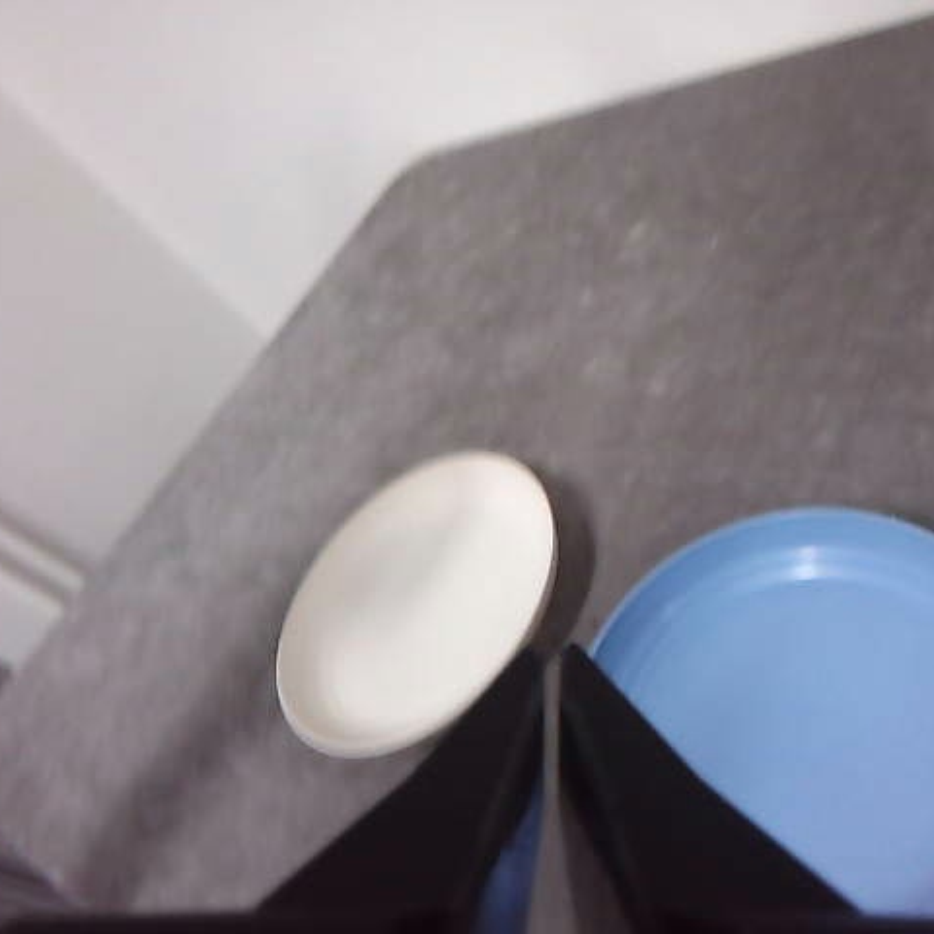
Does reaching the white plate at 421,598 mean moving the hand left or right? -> My answer: left.
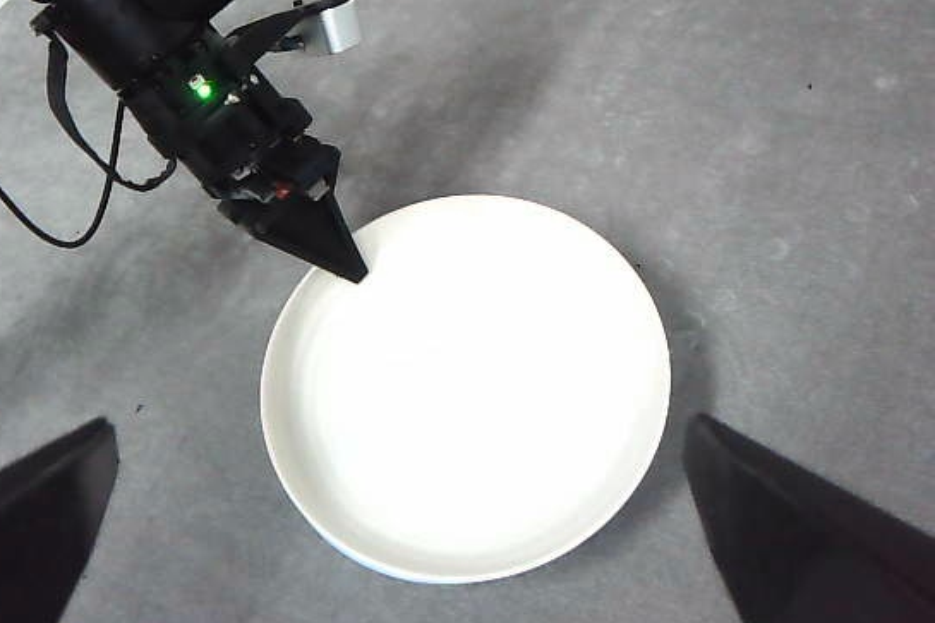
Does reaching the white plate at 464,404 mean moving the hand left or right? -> My answer: right.
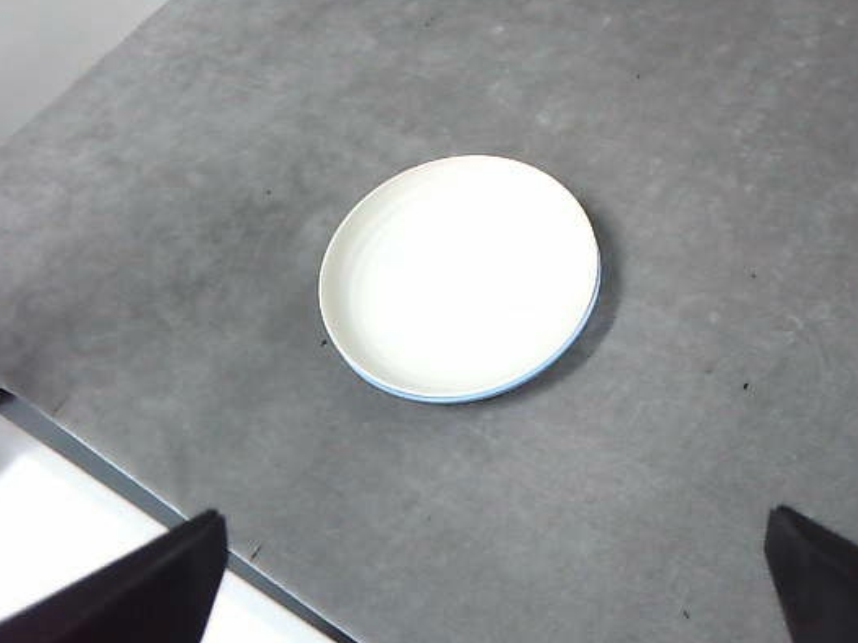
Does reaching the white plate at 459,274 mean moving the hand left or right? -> My answer: left.
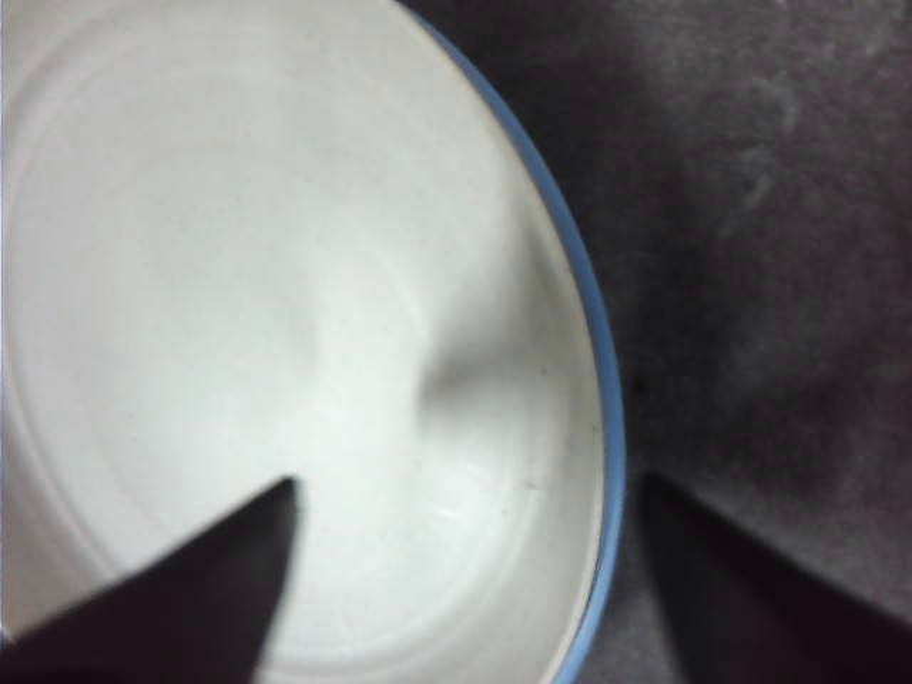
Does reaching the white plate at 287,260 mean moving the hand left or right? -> My answer: left.
